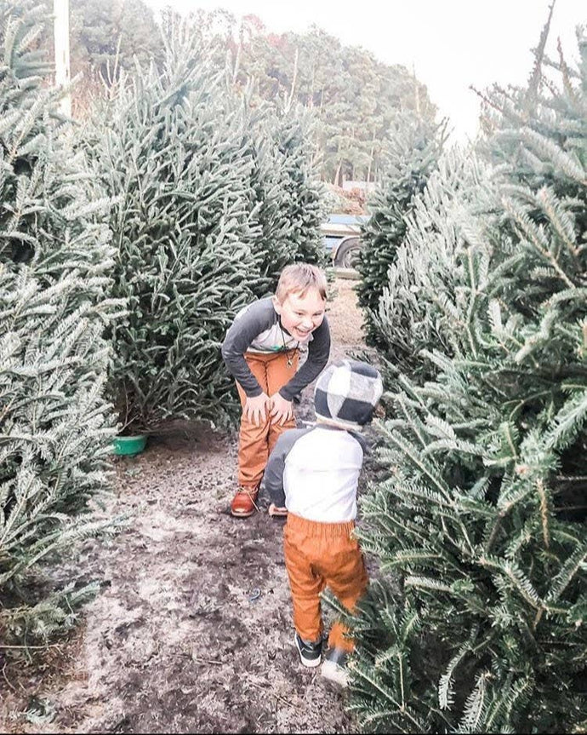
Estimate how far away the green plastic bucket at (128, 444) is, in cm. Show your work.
Opposite edges: (113, 446), (146, 445)
True span ≈ 26.8 cm
Span in pixels = √((146 - 113)² + (446 - 445)²) = 33 px
Focal length ≈ 590 px
Distance = focal length · true span / span in pixels = 590 · 26.8 / 33 = 479.2 cm
